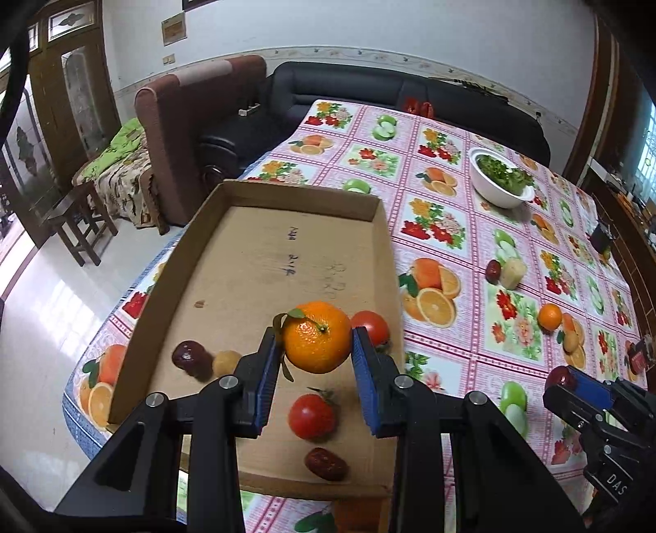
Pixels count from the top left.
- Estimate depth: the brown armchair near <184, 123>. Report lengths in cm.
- 101.7 centimeters
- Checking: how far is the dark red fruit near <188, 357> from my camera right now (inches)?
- 6.7 inches
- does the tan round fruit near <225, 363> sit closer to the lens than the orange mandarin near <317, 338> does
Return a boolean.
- false
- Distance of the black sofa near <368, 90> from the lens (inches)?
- 46.2 inches
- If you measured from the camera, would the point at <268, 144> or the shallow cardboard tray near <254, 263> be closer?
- the shallow cardboard tray near <254, 263>
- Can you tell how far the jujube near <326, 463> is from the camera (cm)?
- 13.4 centimeters
